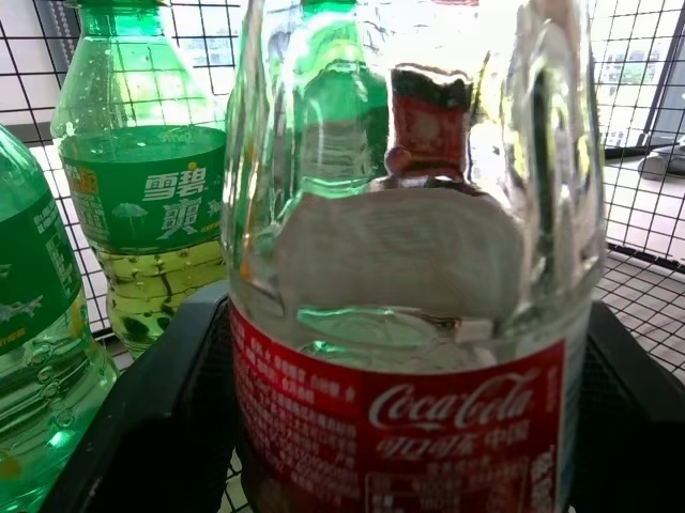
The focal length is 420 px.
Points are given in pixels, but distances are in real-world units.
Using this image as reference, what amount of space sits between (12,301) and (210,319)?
61 millimetres

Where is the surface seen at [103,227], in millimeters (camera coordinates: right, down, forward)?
(-80, -10, 138)

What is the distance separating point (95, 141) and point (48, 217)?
0.114 feet

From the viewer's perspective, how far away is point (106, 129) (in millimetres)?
129

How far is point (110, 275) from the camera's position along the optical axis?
15.1 cm

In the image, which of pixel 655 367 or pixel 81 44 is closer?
pixel 655 367

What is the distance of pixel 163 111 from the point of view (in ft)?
0.444

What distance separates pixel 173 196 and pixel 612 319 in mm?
124

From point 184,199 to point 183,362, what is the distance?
8.8cm

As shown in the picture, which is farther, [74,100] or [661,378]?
[74,100]

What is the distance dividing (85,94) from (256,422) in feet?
0.401

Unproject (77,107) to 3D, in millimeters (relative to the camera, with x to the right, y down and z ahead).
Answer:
(-84, -47, 131)

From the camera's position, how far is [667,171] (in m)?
0.477

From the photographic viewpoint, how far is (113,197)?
0.433 ft

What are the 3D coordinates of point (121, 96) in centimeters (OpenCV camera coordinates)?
(-7.0, -5.0, 13.1)

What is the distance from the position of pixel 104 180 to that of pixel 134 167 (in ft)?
0.035

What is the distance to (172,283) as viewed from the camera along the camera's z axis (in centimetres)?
15.2

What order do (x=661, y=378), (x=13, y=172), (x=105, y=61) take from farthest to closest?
(x=105, y=61), (x=13, y=172), (x=661, y=378)

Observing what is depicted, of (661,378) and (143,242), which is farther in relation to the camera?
(143,242)

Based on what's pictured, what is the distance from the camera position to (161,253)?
14.3 cm

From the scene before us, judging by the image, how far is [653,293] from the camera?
10.49 inches

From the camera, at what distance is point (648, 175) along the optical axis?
0.468 meters

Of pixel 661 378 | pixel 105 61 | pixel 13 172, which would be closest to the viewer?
pixel 661 378
